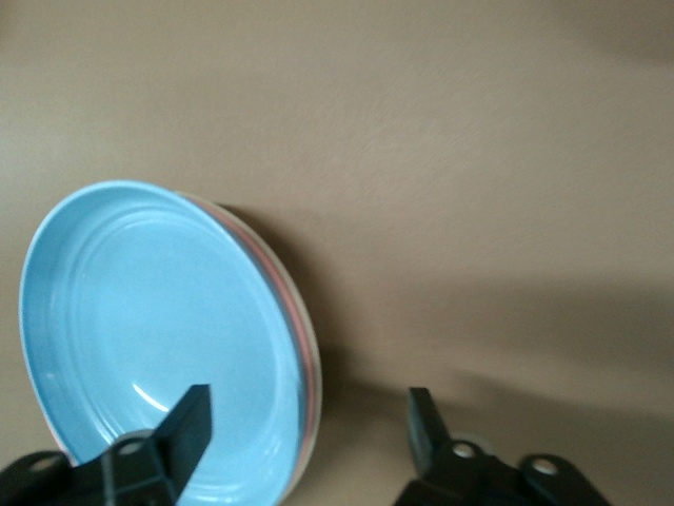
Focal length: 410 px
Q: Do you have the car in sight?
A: Nope.
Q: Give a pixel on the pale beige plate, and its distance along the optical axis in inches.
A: (317, 407), 7.7 in
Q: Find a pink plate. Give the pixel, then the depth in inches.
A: (300, 347), 7.3 in
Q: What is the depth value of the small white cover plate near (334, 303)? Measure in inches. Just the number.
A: Not in view.
